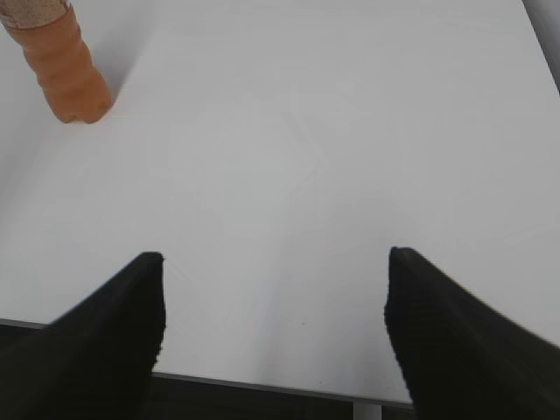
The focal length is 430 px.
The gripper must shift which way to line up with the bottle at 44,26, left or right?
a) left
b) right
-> a) left
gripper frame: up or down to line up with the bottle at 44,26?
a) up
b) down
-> a) up
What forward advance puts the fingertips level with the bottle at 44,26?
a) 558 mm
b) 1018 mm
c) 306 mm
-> c) 306 mm
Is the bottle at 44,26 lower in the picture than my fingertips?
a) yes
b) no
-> b) no
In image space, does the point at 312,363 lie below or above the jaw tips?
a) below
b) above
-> a) below
